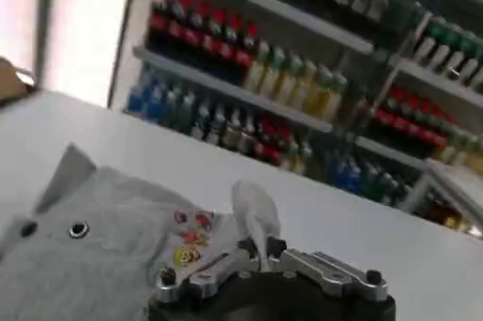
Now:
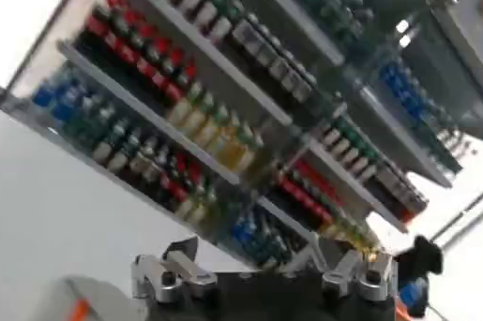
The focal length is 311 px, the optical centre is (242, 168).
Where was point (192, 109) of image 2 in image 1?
[266, 70]
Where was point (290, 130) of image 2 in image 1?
[373, 57]
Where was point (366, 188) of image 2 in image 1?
[482, 94]
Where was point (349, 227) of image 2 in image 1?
[470, 145]
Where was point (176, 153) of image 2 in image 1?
[261, 119]
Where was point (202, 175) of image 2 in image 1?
[291, 133]
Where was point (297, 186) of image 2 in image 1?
[396, 115]
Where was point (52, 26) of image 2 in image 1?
[124, 36]
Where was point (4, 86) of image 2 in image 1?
[104, 105]
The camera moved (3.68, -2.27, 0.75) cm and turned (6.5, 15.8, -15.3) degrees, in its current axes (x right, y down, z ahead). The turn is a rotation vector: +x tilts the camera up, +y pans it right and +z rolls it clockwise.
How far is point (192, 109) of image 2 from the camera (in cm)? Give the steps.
Same point in image 1: (266, 70)
Lens distortion: small
Without the rotation = (266, 70) rotated by (-6.5, -15.8, 15.3) degrees = (201, 105)
Disparity in x = 201 - 192 = 9 px, too small to triangulate
Estimated depth ≈ 129.6 cm
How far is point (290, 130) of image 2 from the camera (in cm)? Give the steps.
Same point in image 1: (373, 57)
Lens distortion: small
Without the rotation = (373, 57) rotated by (-6.5, -15.8, 15.3) degrees = (296, 126)
Disparity in x = 296 - 290 = 6 px, too small to triangulate
Estimated depth ≈ 134.4 cm
